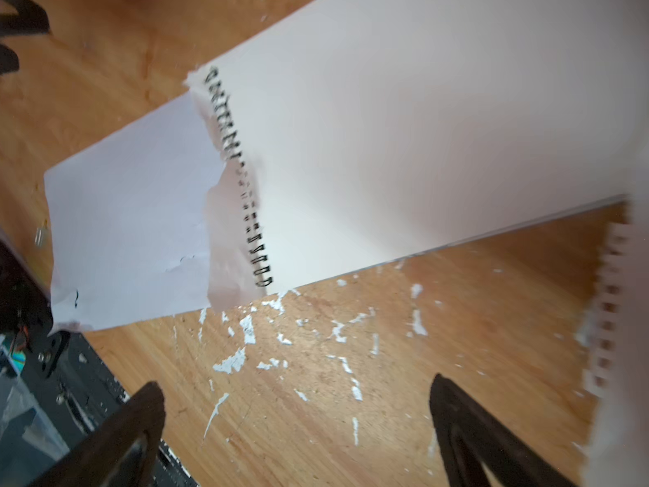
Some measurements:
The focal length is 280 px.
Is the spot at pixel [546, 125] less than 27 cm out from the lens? Yep.
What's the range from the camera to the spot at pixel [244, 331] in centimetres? 23.6
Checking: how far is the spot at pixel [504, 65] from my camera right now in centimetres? 18.3
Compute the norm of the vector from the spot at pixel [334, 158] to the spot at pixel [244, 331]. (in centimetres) 15.5
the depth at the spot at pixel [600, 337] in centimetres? 17.3
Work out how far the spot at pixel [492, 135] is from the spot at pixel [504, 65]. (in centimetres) 4.1
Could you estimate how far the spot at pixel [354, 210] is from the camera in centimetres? 20.9
